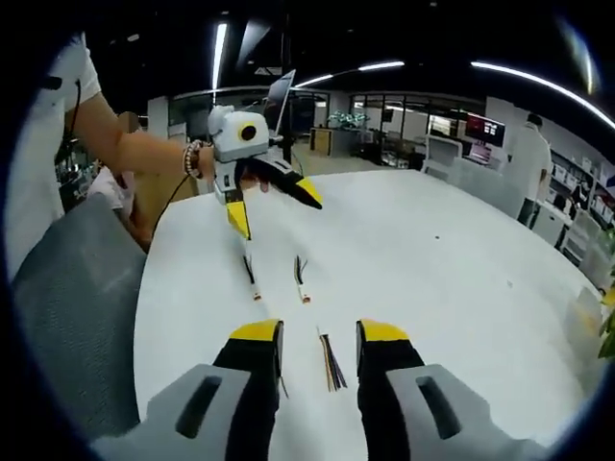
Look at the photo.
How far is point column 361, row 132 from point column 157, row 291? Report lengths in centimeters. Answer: It's about 554 centimeters.
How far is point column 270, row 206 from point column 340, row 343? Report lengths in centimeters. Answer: It's about 38 centimeters.
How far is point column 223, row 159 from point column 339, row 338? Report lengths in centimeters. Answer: It's about 27 centimeters.
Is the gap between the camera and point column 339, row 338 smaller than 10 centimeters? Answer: nope
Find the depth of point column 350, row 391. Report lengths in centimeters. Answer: About 15 centimeters from the camera.
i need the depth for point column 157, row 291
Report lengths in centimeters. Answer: That's 24 centimeters.
